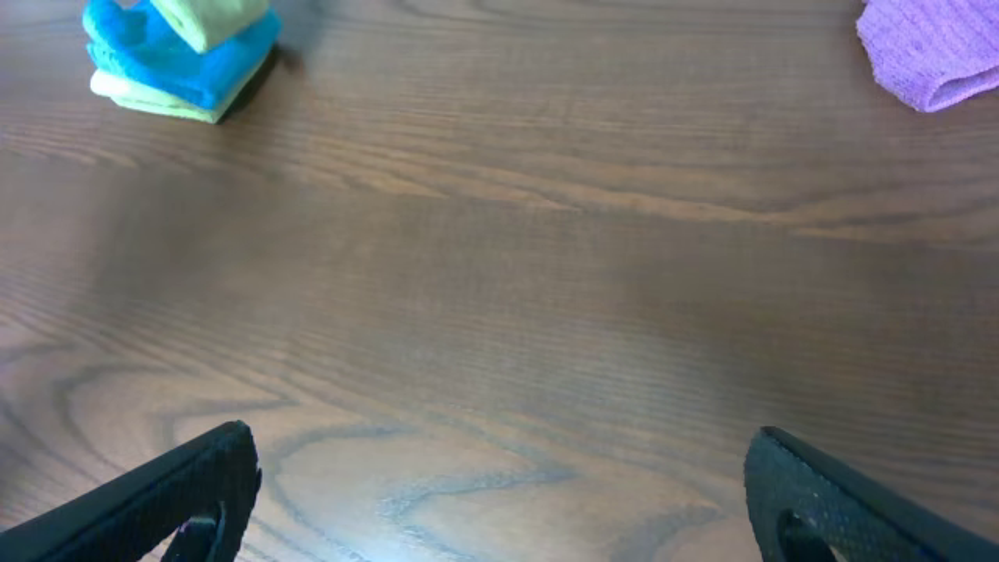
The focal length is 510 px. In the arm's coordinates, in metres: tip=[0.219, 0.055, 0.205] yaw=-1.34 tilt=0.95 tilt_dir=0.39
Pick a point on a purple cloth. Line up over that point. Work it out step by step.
Purple cloth: pixel (931, 38)
Where the gripper would land: (580, 524)
Gap right in the picture ≈ 0.264 m
Gap up in the picture ≈ 0.296 m
Picture right, in the arm's axes = (cos(yaw), sin(yaw)) = (cos(-1.34), sin(-1.34)) = (0.229, -0.973)
Picture up, in the arm's axes = (-sin(yaw), cos(yaw)) = (0.973, 0.229)
Move = gap right * picture right + gap up * picture up = 0.264 * (0.229, -0.973) + 0.296 * (0.973, 0.229) = (0.348, -0.189) m
Goal = tip + move = (0.219, 0.055) + (0.348, -0.189) = (0.567, -0.134) m
Distance to move = sqrt(0.348^2 + (-0.189)^2) = 0.396 m
Lined up to begin with (within 0.02 m)? 0.396 >= 0.02, so no
